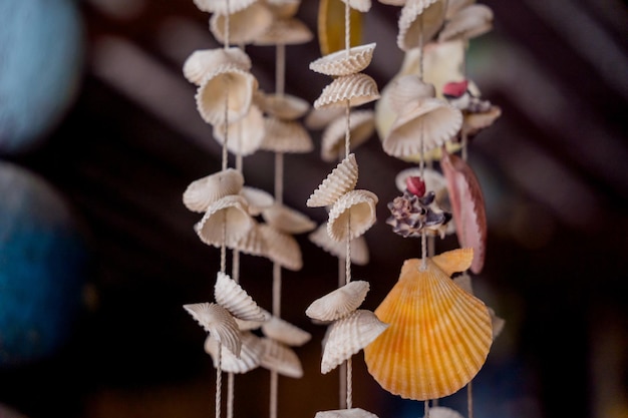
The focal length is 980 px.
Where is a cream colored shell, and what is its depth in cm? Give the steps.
Position in the image: (352, 215)
Endpoints: (331, 237), (374, 193)
Span in the image = √((374 − 331)² + (237 − 193)²) = 62 px
Actual span ≈ 2.1 cm
Depth = focal length × actual span / span in the image = 980 × 2.1 / 62 = 33.2 cm
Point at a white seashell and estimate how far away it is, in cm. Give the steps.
Position in the image: (422, 128)
Endpoints: (383, 148), (459, 110)
Span in the image = √((459 − 383)² + (148 − 110)²) = 85 px
Actual span ≈ 3.2 cm
Depth = focal length × actual span / span in the image = 980 × 3.2 / 85 = 36.9 cm
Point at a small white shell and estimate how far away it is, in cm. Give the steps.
Position in the image: (214, 62)
Endpoints: (184, 69), (248, 55)
Span in the image = √((248 − 184)² + (69 − 55)²) = 66 px
Actual span ≈ 2.5 cm
Depth = focal length × actual span / span in the image = 980 × 2.5 / 66 = 37.1 cm
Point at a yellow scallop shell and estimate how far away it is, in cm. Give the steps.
Position in the image: (430, 331)
Endpoints: (410, 397), (452, 251)
Span in the image = √((452 − 410)² + (397 − 251)²) = 152 px
Actual span ≈ 5.3 cm
Depth = focal length × actual span / span in the image = 980 × 5.3 / 152 = 34.2 cm
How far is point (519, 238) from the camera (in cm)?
48.9
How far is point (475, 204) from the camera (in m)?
0.365
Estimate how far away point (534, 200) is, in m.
0.491
